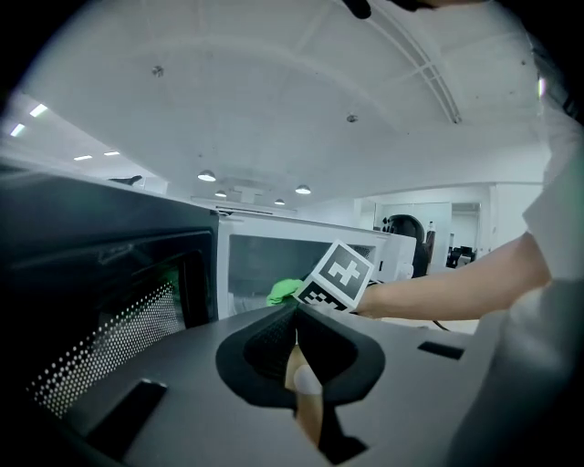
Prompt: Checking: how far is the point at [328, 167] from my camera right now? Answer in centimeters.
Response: around 481.1 centimeters

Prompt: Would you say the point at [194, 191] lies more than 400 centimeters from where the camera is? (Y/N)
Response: Y

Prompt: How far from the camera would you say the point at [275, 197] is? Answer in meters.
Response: around 7.606 meters

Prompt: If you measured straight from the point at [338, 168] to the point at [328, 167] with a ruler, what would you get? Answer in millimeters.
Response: around 528 millimeters

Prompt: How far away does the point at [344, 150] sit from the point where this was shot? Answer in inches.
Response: around 148.3 inches

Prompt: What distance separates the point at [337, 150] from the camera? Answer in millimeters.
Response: around 3839 millimeters

